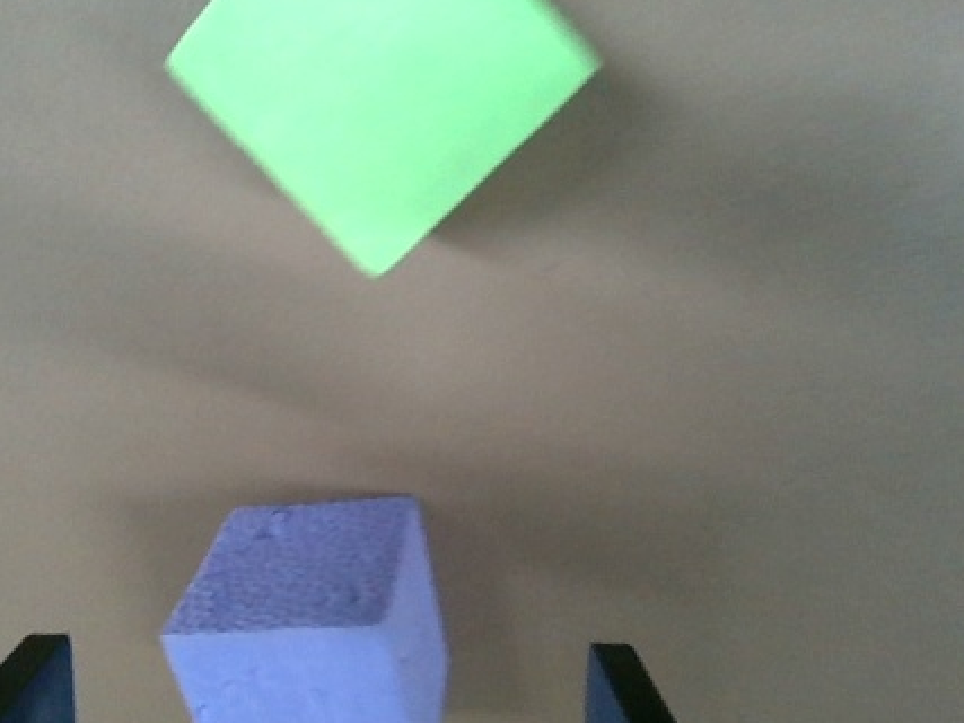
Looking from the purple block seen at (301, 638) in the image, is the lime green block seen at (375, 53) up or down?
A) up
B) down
A)
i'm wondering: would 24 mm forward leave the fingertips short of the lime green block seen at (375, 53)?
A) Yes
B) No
B)
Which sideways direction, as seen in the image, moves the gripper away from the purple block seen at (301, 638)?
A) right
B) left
A)
